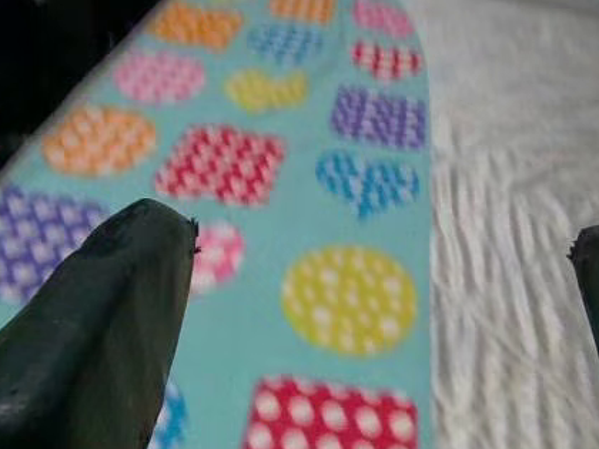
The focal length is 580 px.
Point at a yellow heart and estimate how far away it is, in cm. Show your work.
Position in the image: (250, 89)
Endpoints: (227, 91), (305, 91)
Span in pixels = 305 - 227 = 78 px
Real span ~ 11.1 cm
Distance from the camera = focal length * real span / span in pixels = 580 * 11.1 / 78 = 82.5 cm
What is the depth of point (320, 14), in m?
1.015
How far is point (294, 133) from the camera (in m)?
0.754
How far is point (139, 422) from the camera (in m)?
0.078
